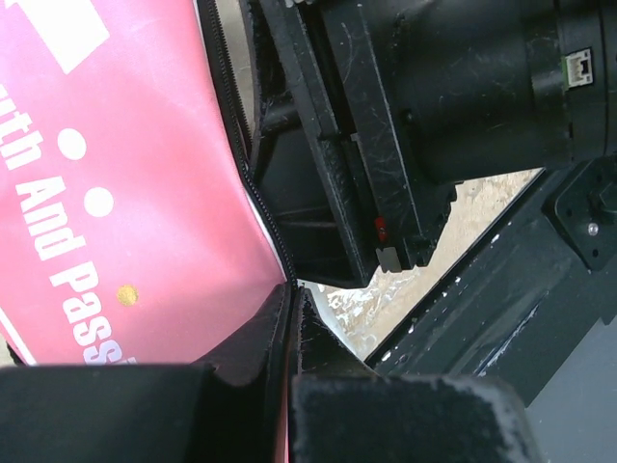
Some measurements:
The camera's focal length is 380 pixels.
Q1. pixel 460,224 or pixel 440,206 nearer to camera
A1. Pixel 440,206

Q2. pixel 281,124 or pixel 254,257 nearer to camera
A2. Pixel 281,124

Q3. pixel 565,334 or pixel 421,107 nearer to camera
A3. Pixel 421,107

